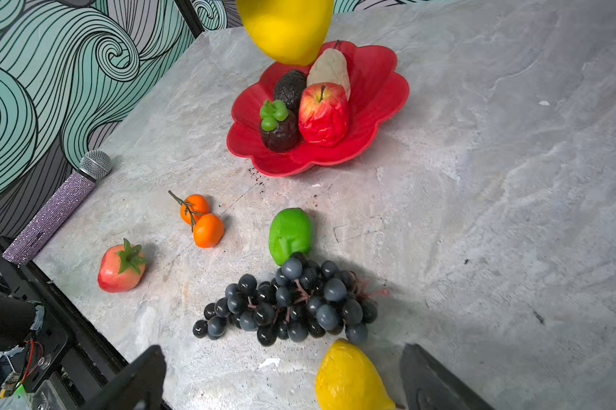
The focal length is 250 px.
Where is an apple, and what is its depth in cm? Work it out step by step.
Position in the image: (324, 112)
Edges: (299, 111), (348, 116)
Apparent span = sqrt((348 - 299)^2 + (116 - 111)^2) = 49 px
True span: about 6.4 cm
Depth = focal length * true span / apparent span = 250 * 6.4 / 49 = 32.7 cm
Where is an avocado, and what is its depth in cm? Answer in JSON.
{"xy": [289, 86], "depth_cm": 36.7}
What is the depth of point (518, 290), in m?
0.210
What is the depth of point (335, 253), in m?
0.278
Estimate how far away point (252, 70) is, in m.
0.543
